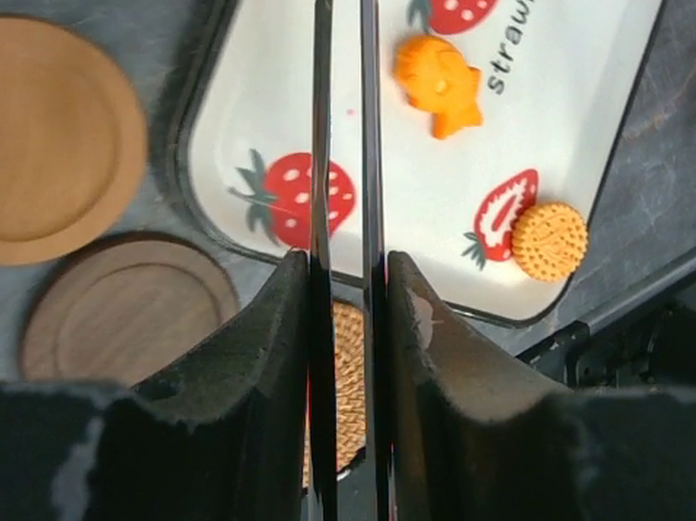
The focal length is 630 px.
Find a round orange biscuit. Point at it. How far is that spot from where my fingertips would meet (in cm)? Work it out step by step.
Where the fingertips would meet: pixel (348, 265), depth ~ 14.9 cm
Round orange biscuit: pixel (549, 229), depth ~ 37.1 cm
Ahead = object depth - fingertip depth = 37.1 - 14.9 = 22.2 cm
Right of the fingertips ~ 11.6 cm
Down from the fingertips ~ 0.6 cm
Straight-line distance = sqrt(ahead**2 + right**2 + down**2) = sqrt(22.2**2 + 11.6**2 + 0.6**2) = 25.1 cm
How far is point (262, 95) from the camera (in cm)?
27.5
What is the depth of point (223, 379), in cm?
7.7
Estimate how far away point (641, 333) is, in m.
0.461
